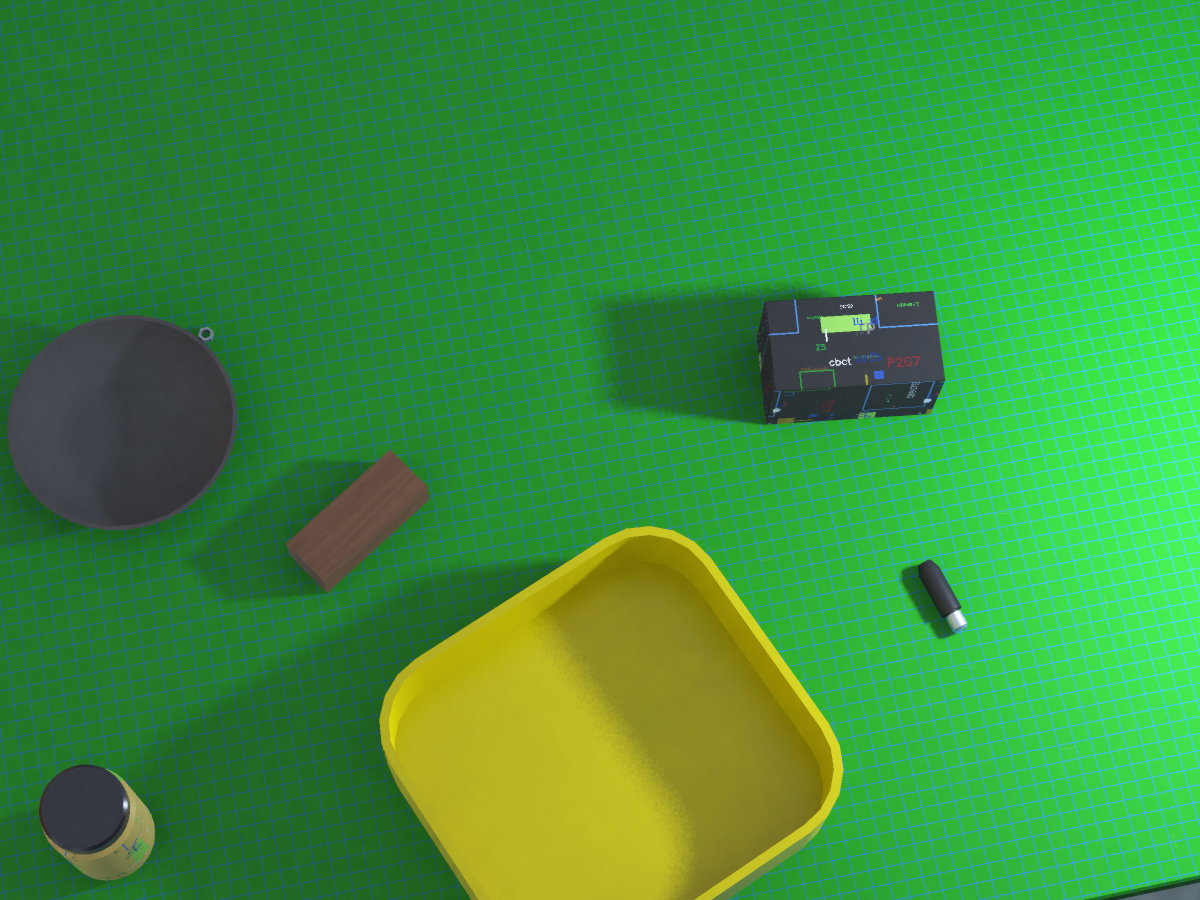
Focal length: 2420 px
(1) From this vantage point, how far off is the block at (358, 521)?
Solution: Its depth is about 5.5 ft.
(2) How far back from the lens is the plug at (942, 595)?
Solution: Somewhere near 5.5 ft.
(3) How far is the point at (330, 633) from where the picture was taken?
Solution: The camera is 5.5 ft from the point at (330, 633).
